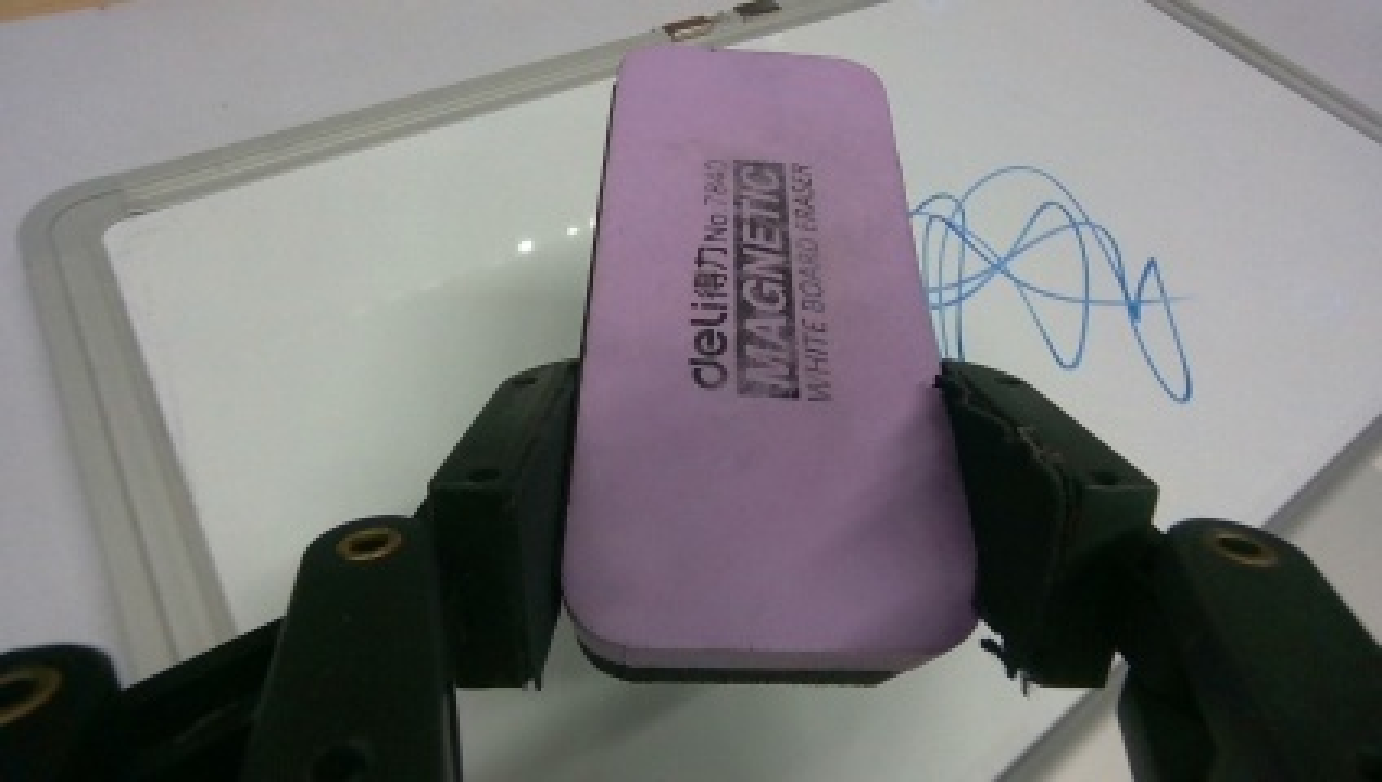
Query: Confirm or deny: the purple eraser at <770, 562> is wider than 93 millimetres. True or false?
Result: False.
